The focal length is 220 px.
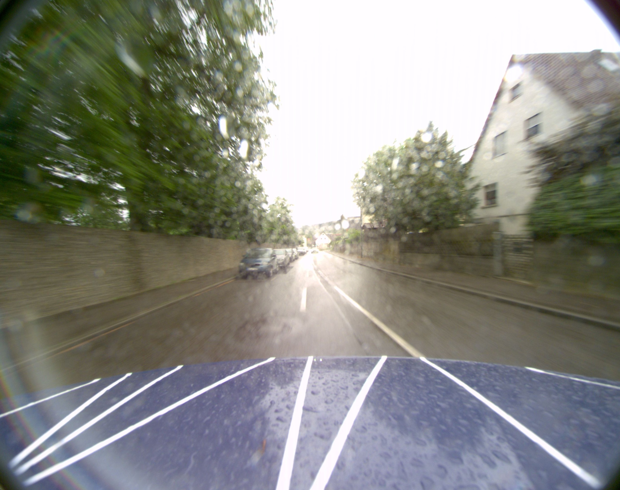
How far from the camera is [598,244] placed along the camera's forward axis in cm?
518

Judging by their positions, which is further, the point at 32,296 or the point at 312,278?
the point at 312,278

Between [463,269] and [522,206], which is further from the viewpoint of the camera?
[522,206]

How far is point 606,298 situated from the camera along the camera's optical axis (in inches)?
202

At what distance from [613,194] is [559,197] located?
3.63 feet

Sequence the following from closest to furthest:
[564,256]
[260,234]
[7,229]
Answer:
[7,229] → [564,256] → [260,234]

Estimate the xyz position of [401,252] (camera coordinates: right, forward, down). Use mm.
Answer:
(6406, 15541, 357)

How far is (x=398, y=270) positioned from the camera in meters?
13.3

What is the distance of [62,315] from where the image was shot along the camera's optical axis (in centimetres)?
534

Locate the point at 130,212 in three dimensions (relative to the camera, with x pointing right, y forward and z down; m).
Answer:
(-7.57, 9.14, -1.47)

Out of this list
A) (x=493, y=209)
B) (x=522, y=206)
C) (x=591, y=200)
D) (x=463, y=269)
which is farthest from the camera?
(x=493, y=209)

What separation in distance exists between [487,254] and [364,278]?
516cm

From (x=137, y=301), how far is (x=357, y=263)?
15888 mm

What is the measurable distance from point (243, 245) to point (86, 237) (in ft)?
43.5

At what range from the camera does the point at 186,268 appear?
10654 mm

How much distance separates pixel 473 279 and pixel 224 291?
394 inches

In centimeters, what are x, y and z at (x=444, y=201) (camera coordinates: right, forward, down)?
(655, 1071, -227)

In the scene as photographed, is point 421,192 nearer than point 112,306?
No

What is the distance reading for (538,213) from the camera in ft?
21.1

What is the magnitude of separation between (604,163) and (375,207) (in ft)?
48.3

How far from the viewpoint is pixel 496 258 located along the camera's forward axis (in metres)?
8.07

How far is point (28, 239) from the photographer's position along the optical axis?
4.84 metres

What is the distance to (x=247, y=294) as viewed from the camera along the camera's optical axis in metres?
7.71
